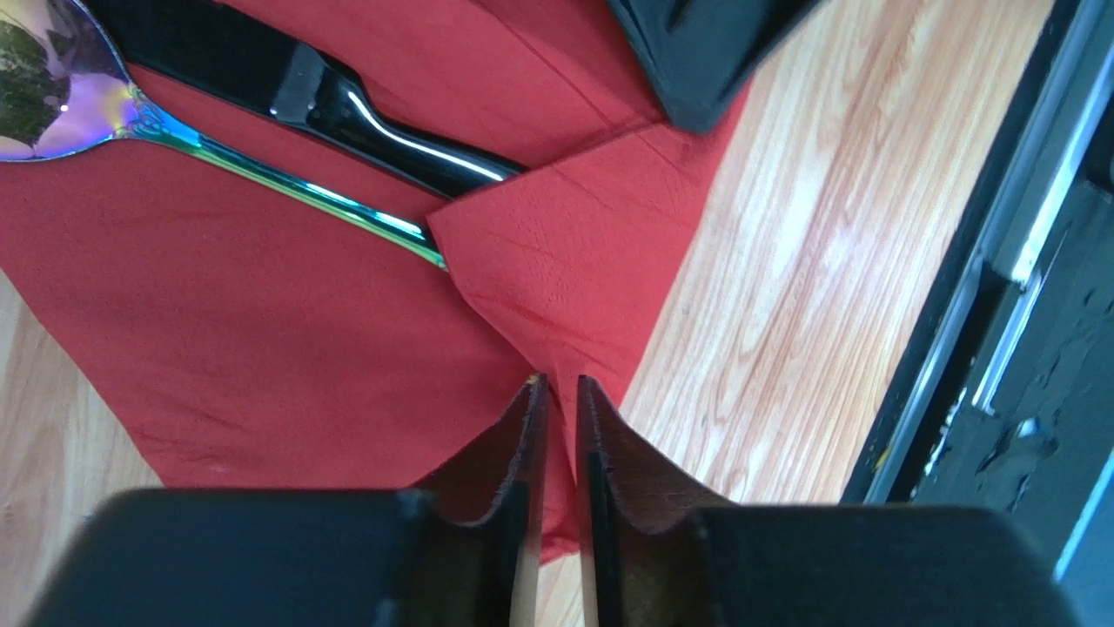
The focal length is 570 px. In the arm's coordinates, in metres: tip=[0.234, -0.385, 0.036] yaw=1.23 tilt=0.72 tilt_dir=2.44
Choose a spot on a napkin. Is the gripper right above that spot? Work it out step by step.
Napkin: pixel (262, 326)
Going straight down, the gripper lands at: (540, 367)
Error right in the image ≈ -0.075 m
Error up in the image ≈ 0.016 m
Image right, in the arm's axes = (cos(yaw), sin(yaw)) = (cos(1.23), sin(1.23)) = (0.334, 0.942)
Image up, in the arm's axes = (-sin(yaw), cos(yaw)) = (-0.942, 0.334)
Move = error right × image right + error up × image up = -0.075 × (0.334, 0.942) + 0.016 × (-0.942, 0.334) = (-0.040, -0.065) m
Target = tip + move = (0.234, -0.385) + (-0.040, -0.065) = (0.194, -0.450) m
Length of the move = √((-0.040)² + (-0.065)²) = 0.076 m
Lined up (within 0.02 m)? 0.076 ≥ 0.02, so no
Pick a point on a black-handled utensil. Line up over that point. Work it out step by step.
Black-handled utensil: pixel (379, 124)
Going straight down, the gripper lands at: (540, 367)
Error right in the image ≈ -0.043 m
Error up in the image ≈ 0.067 m
Image right, in the arm's axes = (cos(yaw), sin(yaw)) = (cos(1.23), sin(1.23)) = (0.334, 0.942)
Image up, in the arm's axes = (-sin(yaw), cos(yaw)) = (-0.942, 0.334)
Move = error right × image right + error up × image up = -0.043 × (0.334, 0.942) + 0.067 × (-0.942, 0.334) = (-0.077, -0.018) m
Target = tip + move = (0.234, -0.385) + (-0.077, -0.018) = (0.157, -0.403) m
Length of the move = √((-0.077)² + (-0.018)²) = 0.079 m
Lined up to begin with (within 0.02 m)? 0.079 ≥ 0.02, so no
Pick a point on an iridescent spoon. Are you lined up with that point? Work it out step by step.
Iridescent spoon: pixel (281, 180)
Going straight down, the gripper lands at: (540, 367)
Error right in the image ≈ -0.067 m
Error up in the image ≈ 0.054 m
Image right, in the arm's axes = (cos(yaw), sin(yaw)) = (cos(1.23), sin(1.23)) = (0.334, 0.942)
Image up, in the arm's axes = (-sin(yaw), cos(yaw)) = (-0.942, 0.334)
Move = error right × image right + error up × image up = -0.067 × (0.334, 0.942) + 0.054 × (-0.942, 0.334) = (-0.073, -0.045) m
Target = tip + move = (0.234, -0.385) + (-0.073, -0.045) = (0.161, -0.430) m
Length of the move = √((-0.073)² + (-0.045)²) = 0.086 m
Lined up (within 0.02 m)? 0.086 ≥ 0.02, so no
